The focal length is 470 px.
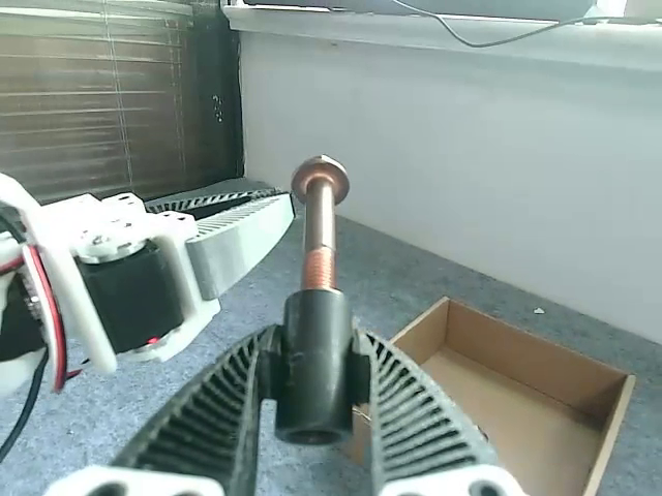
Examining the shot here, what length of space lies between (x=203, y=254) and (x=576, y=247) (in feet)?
1.406

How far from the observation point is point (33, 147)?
24.61 inches

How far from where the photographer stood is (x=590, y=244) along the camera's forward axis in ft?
1.552

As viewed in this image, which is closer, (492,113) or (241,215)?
(241,215)

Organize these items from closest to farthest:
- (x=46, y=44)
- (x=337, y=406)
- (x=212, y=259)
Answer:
(x=337, y=406) < (x=212, y=259) < (x=46, y=44)

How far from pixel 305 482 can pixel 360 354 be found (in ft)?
0.752

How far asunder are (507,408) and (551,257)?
0.670 ft

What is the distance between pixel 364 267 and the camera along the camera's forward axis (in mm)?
571

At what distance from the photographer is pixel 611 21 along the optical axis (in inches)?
15.72

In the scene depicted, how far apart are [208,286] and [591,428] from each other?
1.050 feet

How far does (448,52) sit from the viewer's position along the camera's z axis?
0.514m

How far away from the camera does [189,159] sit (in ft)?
2.584

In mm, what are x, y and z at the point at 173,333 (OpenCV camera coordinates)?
(-62, 31, 170)

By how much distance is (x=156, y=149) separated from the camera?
2.435ft

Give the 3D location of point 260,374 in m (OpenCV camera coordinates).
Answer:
(-0.019, 0.030, 0.109)

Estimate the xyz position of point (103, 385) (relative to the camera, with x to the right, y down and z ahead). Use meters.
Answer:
(-0.190, 0.109, 0.372)

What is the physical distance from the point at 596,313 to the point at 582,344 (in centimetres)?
5.9

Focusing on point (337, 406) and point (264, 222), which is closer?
point (337, 406)

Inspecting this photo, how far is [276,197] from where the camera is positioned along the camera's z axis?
0.212m

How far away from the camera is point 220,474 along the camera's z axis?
7.7 cm

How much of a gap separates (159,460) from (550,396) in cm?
37.0

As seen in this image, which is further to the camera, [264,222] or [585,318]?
[585,318]

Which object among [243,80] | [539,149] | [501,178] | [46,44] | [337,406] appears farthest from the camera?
[243,80]
